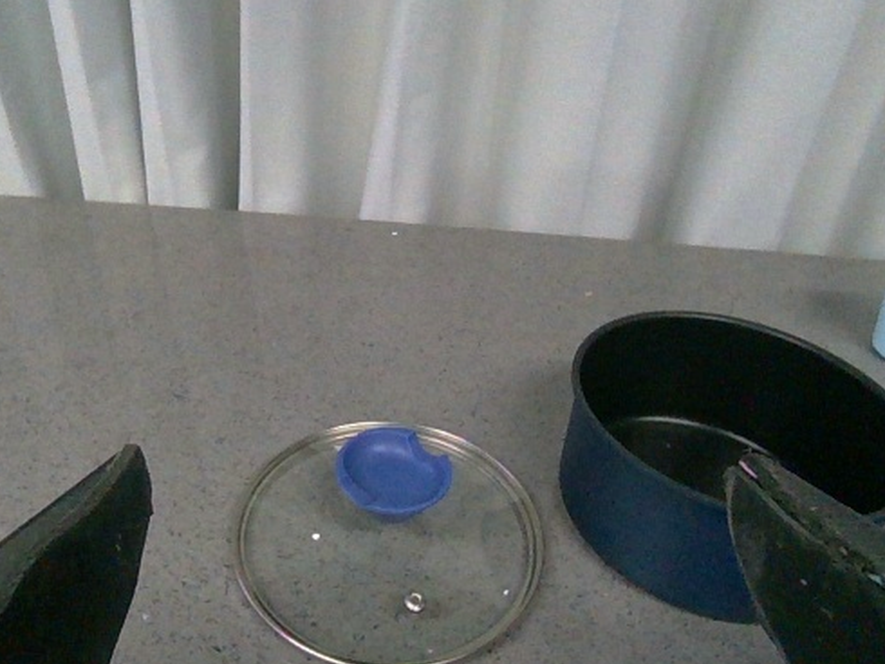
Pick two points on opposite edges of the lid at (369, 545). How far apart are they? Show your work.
Actual size ≈ 16.6 cm
Opposite edges: (237, 534), (541, 560)
Apparent size = √((541 − 237)² + (560 − 534)²) = 305 px
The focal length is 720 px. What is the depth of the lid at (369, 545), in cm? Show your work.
Distance from the camera = focal length × actual size ÷ apparent size = 720 × 16.6 ÷ 305 = 39.2 cm
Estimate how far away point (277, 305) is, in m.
0.61
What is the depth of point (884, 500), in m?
0.35
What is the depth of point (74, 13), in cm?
64.9
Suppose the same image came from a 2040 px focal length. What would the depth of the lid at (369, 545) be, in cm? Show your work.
Distance from the camera = focal length × actual size ÷ apparent size = 2040 × 16.6 ÷ 305 = 111.0 cm
